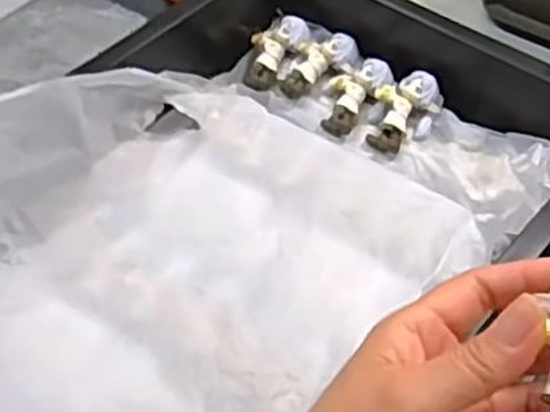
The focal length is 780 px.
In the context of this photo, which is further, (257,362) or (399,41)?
(399,41)

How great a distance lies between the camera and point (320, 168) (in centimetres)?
49.8

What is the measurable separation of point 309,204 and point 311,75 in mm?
116

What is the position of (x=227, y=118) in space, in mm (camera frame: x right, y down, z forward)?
(-30, -58, 532)

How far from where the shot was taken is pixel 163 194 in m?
0.488

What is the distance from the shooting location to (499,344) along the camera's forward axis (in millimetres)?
239

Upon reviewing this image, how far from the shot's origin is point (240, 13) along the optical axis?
22.63 inches

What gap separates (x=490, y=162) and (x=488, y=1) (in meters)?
0.196

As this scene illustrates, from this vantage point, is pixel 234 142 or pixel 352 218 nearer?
pixel 352 218

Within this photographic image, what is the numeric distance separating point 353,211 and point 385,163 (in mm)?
62

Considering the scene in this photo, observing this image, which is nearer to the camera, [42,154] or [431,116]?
[42,154]

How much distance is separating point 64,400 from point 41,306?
0.062 meters

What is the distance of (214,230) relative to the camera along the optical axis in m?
0.472

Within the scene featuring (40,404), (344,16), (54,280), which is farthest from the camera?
(344,16)

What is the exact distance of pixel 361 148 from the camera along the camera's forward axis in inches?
20.39

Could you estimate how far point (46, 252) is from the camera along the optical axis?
0.469 metres

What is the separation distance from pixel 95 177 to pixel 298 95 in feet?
0.484

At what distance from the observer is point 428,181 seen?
1.614ft

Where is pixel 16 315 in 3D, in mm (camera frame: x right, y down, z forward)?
(-133, 58, 437)

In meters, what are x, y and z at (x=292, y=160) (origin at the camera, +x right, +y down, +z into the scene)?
(0.012, -0.029, 0.505)

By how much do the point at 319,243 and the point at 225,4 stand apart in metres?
0.215

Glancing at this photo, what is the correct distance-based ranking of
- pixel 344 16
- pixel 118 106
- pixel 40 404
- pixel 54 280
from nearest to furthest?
pixel 40 404, pixel 54 280, pixel 118 106, pixel 344 16

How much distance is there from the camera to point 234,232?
47.1 cm
